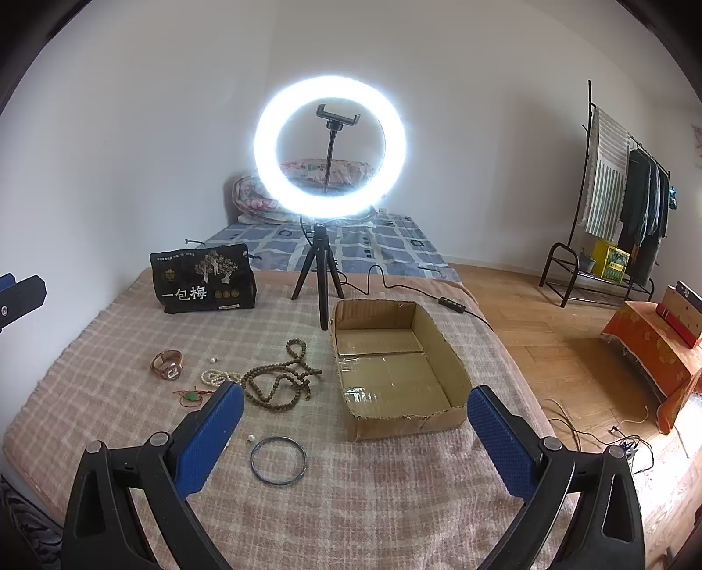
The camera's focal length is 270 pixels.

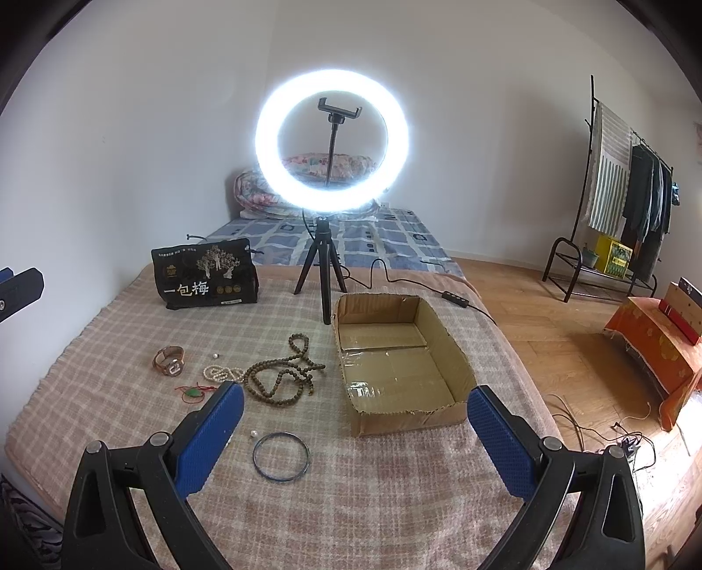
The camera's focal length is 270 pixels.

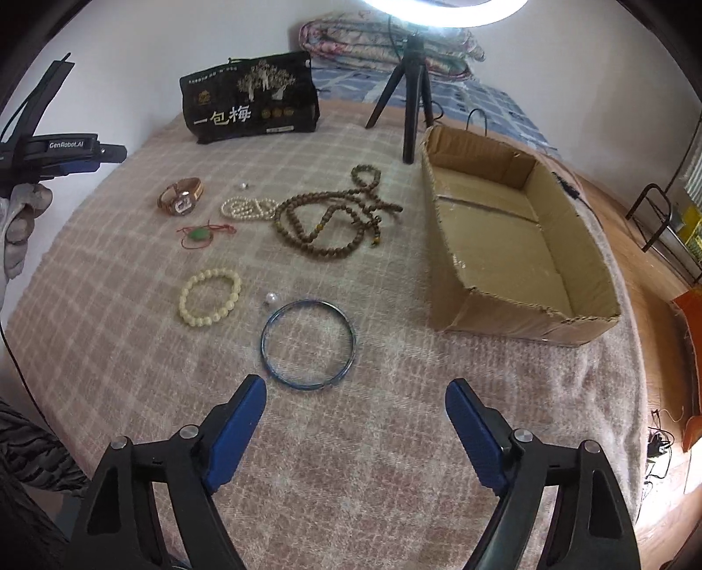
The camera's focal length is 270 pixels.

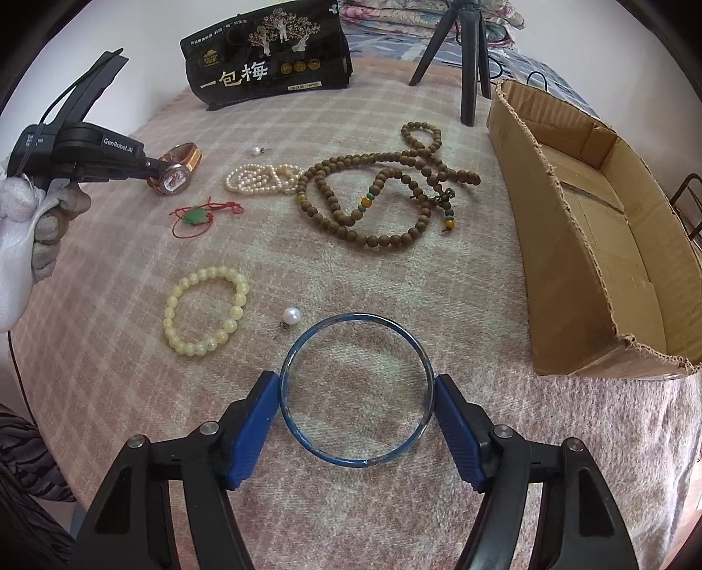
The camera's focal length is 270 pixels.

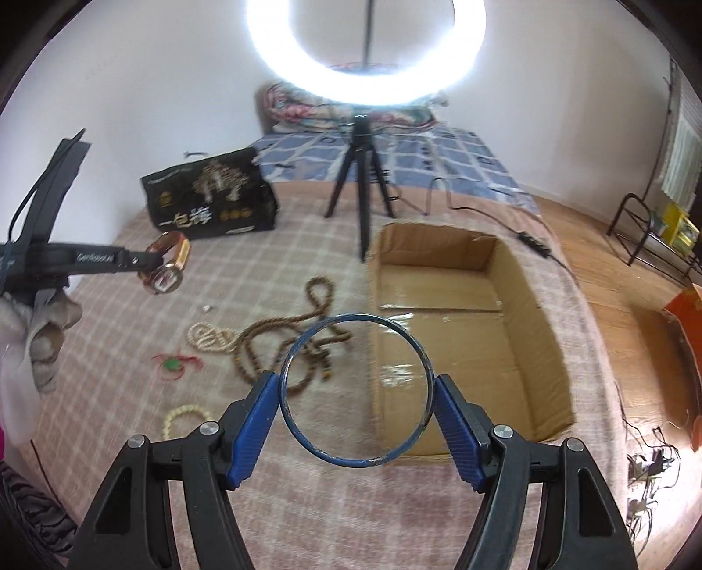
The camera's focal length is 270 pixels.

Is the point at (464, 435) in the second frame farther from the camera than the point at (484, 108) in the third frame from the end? No
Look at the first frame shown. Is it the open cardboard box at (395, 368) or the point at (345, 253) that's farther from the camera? The point at (345, 253)
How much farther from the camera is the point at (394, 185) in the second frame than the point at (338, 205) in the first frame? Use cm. 116.7 cm
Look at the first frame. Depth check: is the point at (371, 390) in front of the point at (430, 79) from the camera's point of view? Yes
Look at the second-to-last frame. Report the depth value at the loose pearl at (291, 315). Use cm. Around 13.1 cm
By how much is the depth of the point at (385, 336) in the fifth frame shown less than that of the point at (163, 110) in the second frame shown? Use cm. 25.2 cm
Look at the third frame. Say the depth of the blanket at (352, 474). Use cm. Around 14.6 cm
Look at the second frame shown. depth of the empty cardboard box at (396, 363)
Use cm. Around 42.6 cm
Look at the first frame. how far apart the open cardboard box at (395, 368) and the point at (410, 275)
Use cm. Around 44.9 cm
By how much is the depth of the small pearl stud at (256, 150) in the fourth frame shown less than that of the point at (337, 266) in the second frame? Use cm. 37.5 cm
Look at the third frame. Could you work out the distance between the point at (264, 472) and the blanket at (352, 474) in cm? Around 5.7 cm
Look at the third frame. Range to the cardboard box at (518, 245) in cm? Around 24.6 cm
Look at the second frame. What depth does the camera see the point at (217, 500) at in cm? Around 21.3 cm
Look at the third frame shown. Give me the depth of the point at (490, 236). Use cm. Around 24.8 cm
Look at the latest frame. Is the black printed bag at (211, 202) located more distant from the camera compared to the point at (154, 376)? Yes
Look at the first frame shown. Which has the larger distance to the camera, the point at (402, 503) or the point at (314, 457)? The point at (314, 457)
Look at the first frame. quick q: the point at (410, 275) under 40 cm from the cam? No
